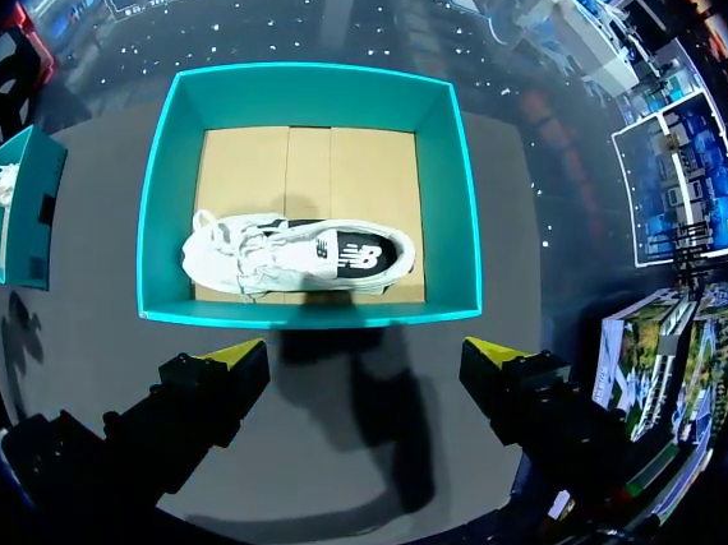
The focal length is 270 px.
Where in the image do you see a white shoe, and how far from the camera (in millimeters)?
(296, 257), 280 millimeters

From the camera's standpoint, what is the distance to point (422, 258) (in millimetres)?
413

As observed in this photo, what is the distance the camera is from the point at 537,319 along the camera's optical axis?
47.2 cm

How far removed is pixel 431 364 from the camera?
0.415 m

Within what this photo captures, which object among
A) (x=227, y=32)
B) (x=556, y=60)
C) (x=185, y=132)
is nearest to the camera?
(x=185, y=132)

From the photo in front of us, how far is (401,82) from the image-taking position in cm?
28.5

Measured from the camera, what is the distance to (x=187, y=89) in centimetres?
23.8

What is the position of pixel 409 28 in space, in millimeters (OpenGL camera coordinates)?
(109, 569, -438)

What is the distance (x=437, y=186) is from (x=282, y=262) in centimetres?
23.2

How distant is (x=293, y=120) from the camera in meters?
0.357

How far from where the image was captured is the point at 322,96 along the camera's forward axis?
306 millimetres

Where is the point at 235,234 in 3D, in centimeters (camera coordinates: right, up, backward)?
(-14.9, 4.2, -28.7)

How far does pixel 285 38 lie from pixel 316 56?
0.089 metres

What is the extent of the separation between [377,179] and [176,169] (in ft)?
0.964

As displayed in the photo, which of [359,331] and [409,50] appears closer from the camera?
[359,331]

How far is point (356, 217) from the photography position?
0.393 metres

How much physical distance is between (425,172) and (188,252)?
13.95 inches

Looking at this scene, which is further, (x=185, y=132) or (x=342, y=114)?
(x=342, y=114)
